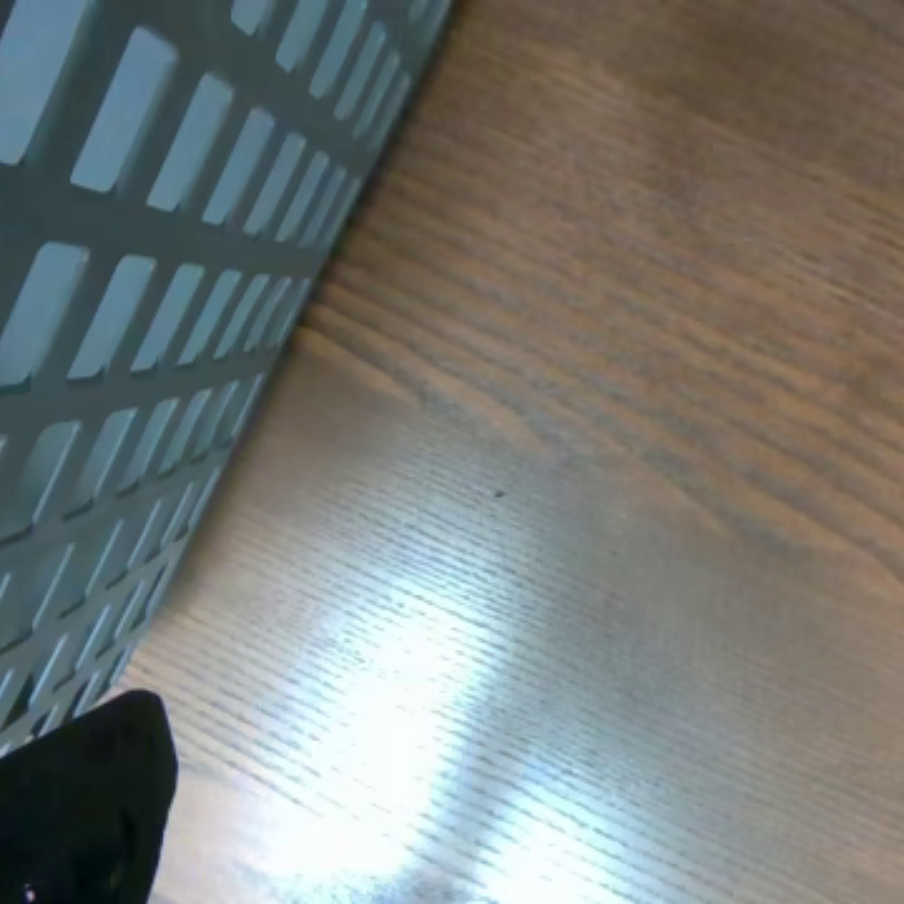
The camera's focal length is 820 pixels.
Query: Compared with the jaws, is the grey basket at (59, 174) on the left or the right?
Result: Left
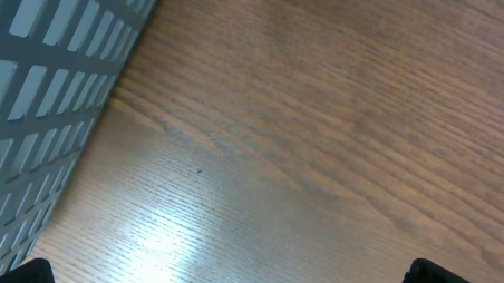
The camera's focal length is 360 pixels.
Query: Compared with the jaws, is the grey basket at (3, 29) on the left or the right?
Result: Left
